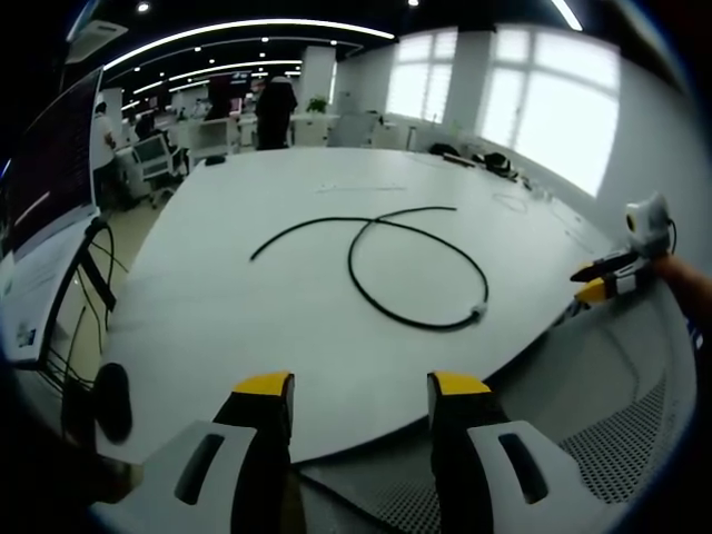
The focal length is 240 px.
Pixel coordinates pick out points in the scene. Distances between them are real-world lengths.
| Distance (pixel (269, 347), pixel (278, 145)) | 269.1 cm |
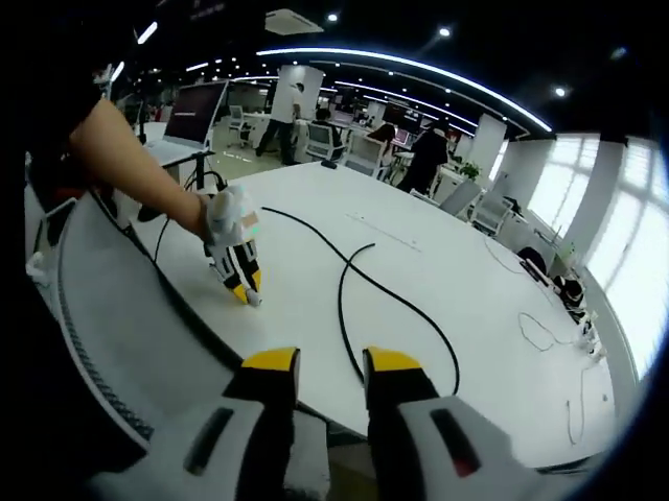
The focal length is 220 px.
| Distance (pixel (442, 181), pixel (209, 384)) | 336.0 cm |
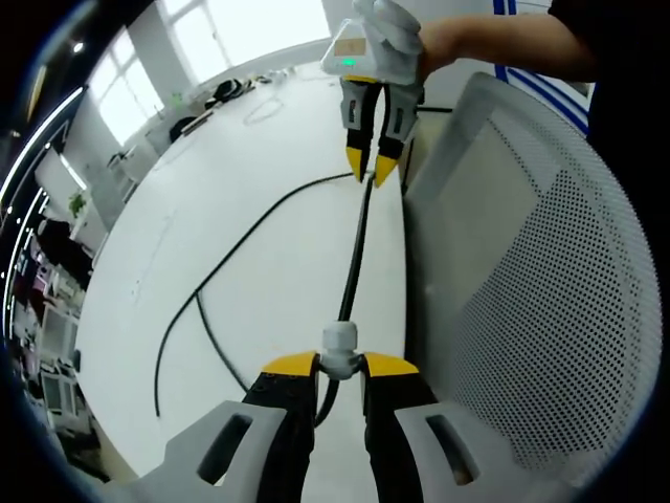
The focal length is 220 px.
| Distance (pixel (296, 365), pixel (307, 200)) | 33.2 cm |
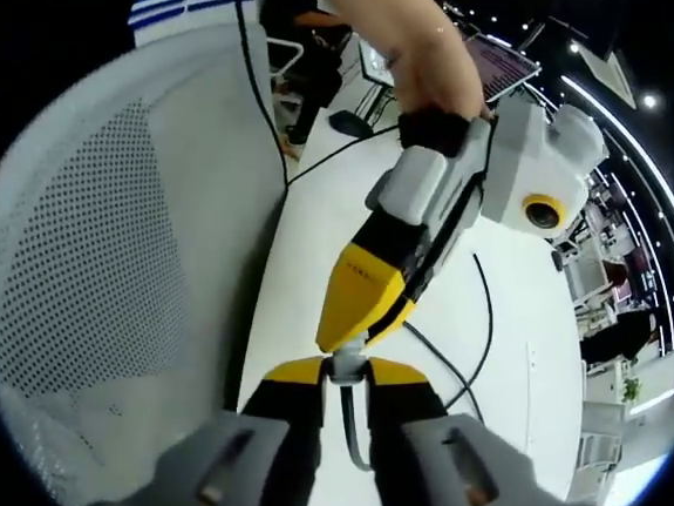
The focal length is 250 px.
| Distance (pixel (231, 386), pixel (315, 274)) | 16.7 cm |
